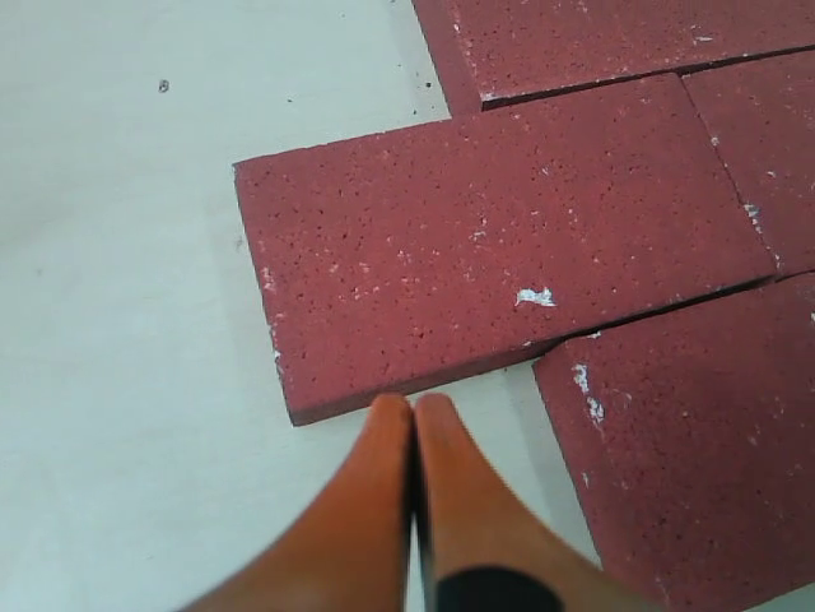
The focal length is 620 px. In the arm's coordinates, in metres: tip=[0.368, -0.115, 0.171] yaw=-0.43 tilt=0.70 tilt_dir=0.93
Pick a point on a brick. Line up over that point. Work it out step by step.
Brick: at (414, 247)
Going straight down, the gripper lands at: (351, 466)
Gap right in the picture: about 0.026 m
Gap up in the picture: about 0.094 m
Picture right, in the arm's axes = (cos(yaw), sin(yaw)) = (cos(-0.43), sin(-0.43)) = (0.909, -0.417)
Picture up, in the arm's axes = (-sin(yaw), cos(yaw)) = (0.417, 0.909)
Move = gap right * picture right + gap up * picture up = 0.026 * (0.909, -0.417) + 0.094 * (0.417, 0.909) = (0.063, 0.075) m
Target = tip + move = (0.368, -0.115) + (0.063, 0.075) = (0.431, -0.040) m
Distance to move = sqrt(0.063^2 + 0.075^2) = 0.098 m
Lined up before moving (within 0.02 m)? 0.098 >= 0.02, so no
